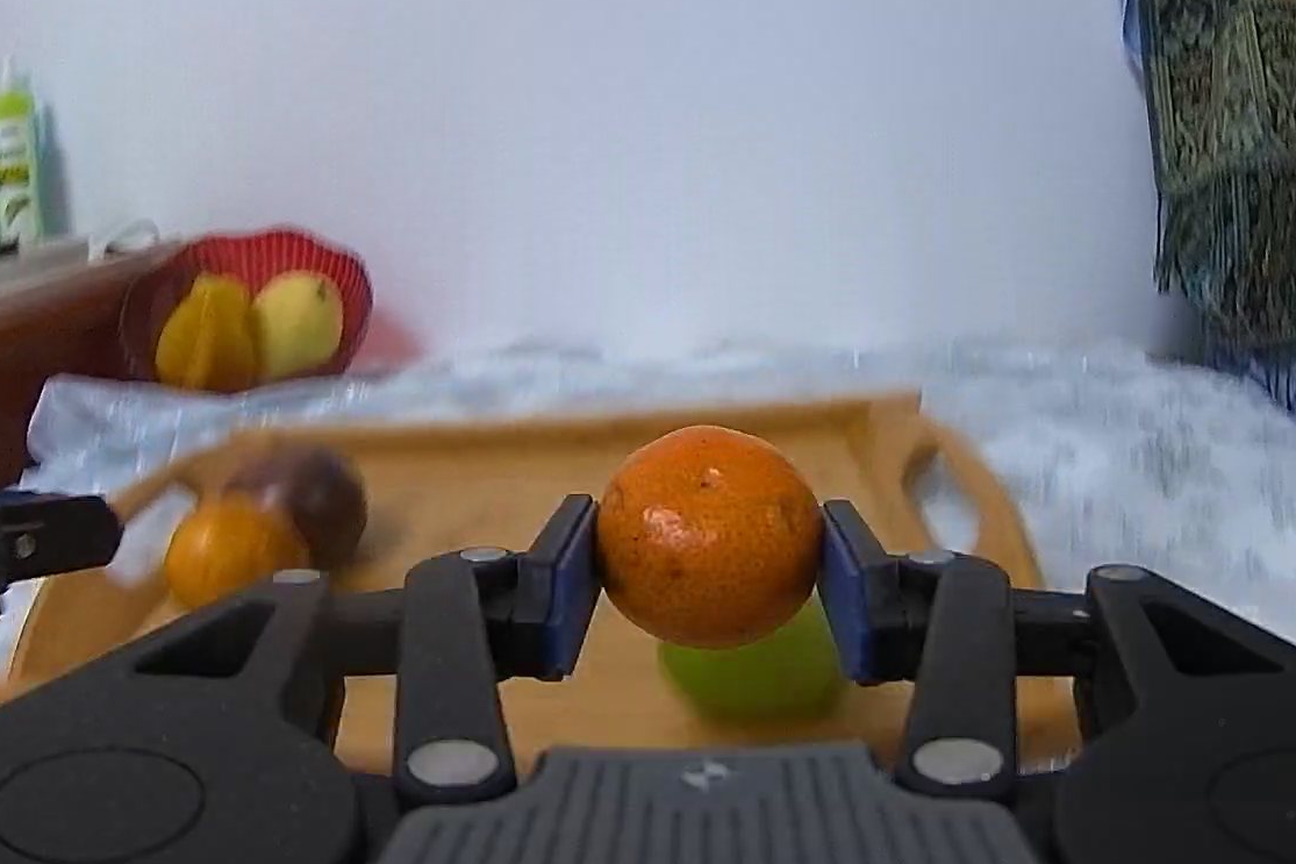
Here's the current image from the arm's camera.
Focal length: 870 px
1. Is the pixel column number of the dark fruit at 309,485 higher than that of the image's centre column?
no
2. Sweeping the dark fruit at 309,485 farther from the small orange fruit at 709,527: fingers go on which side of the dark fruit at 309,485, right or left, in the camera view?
right
